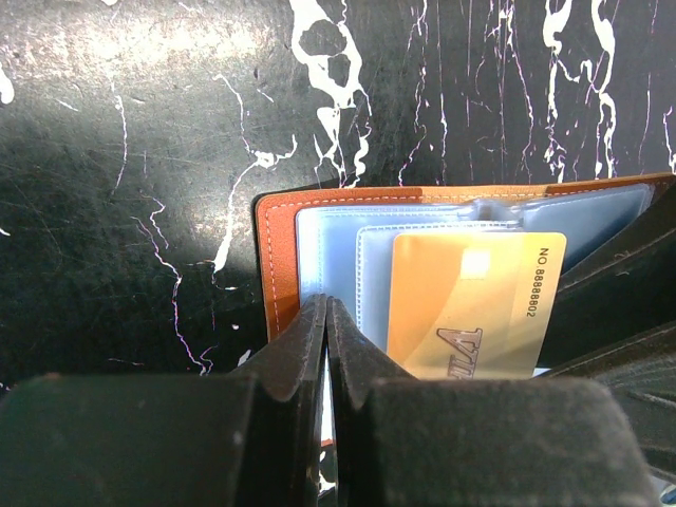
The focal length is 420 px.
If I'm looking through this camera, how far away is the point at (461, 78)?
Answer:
16.9 cm.
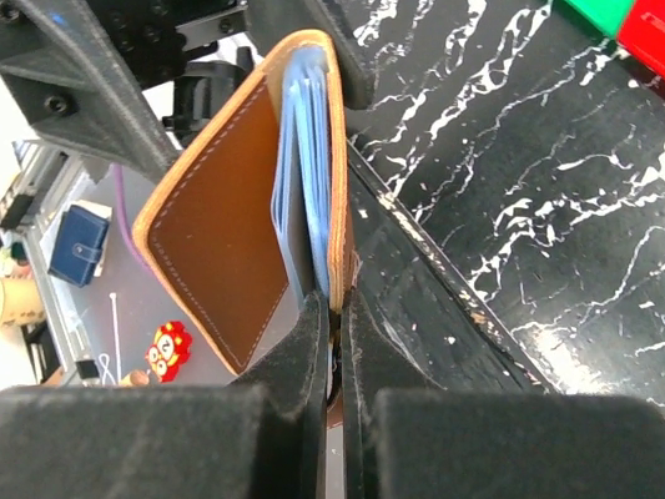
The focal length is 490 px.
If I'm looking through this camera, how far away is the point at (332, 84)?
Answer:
13.1 cm.
